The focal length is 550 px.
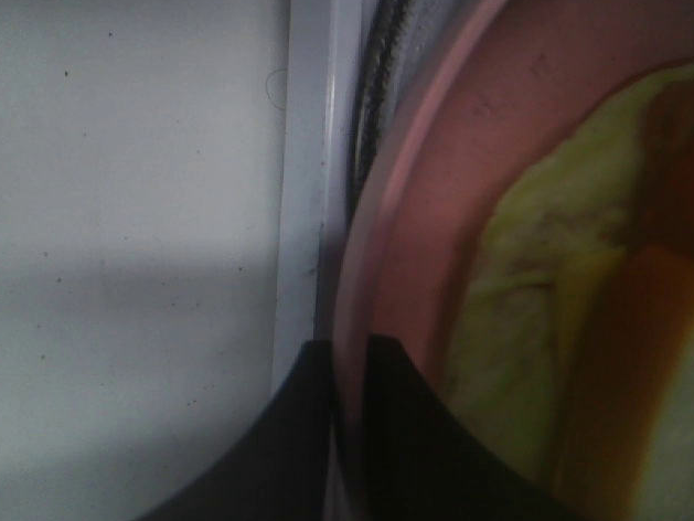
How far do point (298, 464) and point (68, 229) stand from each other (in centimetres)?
11.5

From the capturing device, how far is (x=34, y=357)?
15.5 cm

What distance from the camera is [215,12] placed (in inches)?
6.59

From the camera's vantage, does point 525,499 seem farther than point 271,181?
No

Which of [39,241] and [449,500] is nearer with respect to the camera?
[449,500]

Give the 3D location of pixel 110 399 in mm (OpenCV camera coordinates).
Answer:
(-69, 41, 165)

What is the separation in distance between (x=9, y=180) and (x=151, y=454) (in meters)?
0.09

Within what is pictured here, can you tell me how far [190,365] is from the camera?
17.5 cm

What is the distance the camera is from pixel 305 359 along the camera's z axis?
4.16 inches

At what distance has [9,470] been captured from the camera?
0.507 feet

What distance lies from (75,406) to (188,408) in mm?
32

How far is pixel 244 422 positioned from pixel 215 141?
92 millimetres

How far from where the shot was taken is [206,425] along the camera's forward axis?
17.9 cm

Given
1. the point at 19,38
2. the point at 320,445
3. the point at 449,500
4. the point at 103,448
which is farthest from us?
the point at 103,448

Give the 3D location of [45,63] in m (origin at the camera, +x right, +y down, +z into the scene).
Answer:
(-0.082, -0.053, 0.149)

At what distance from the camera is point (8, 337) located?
15.1 cm

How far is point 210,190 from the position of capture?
17.3 centimetres
